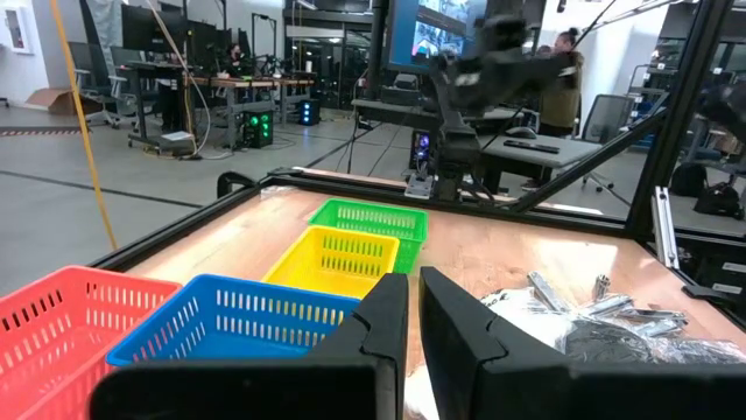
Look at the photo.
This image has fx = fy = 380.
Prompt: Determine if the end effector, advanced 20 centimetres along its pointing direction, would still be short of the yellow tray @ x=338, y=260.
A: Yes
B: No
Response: A

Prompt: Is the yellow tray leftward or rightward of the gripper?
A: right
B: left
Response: B

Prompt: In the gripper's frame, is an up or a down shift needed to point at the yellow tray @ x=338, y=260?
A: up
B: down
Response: B

